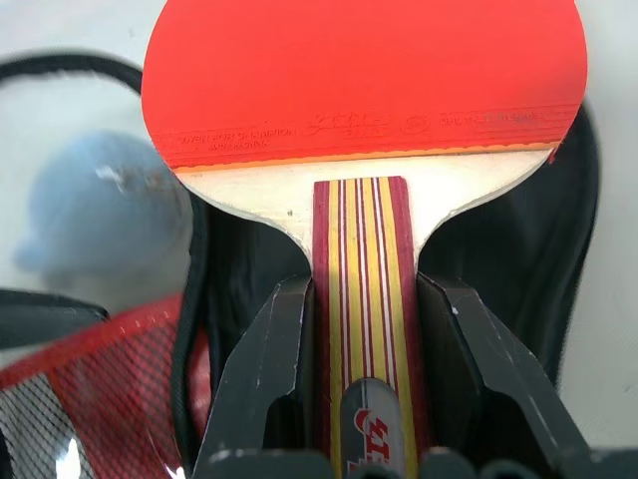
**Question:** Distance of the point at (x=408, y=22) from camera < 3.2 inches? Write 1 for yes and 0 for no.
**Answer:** 0

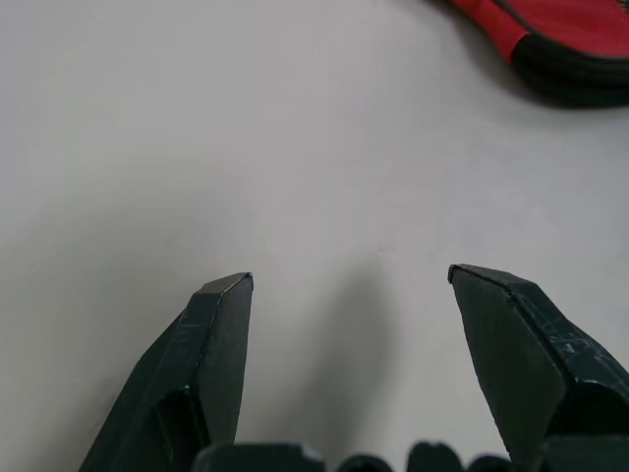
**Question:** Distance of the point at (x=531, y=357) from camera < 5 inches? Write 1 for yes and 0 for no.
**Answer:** 1

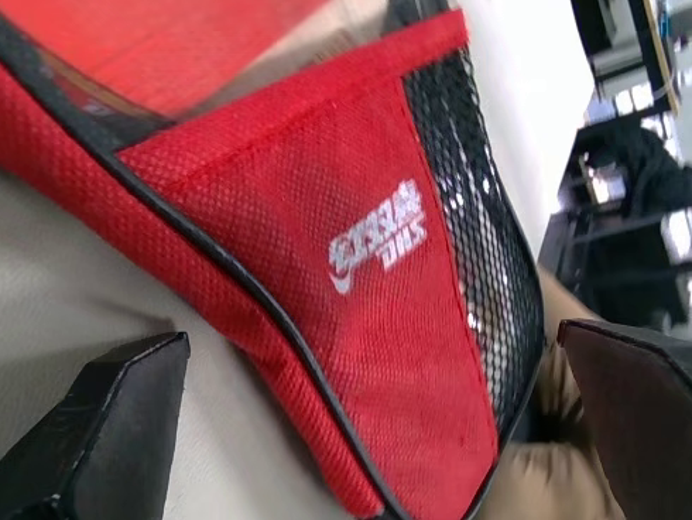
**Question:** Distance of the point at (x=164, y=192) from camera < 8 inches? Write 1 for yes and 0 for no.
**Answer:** 1

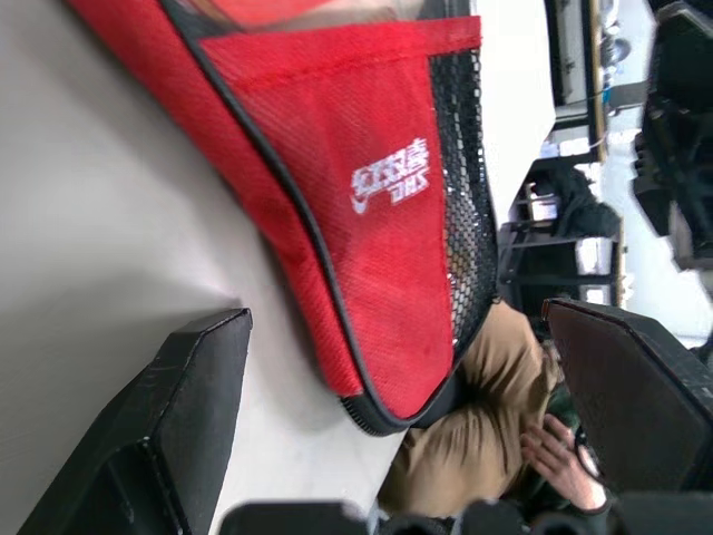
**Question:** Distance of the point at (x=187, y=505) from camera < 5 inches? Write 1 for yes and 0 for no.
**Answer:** 1

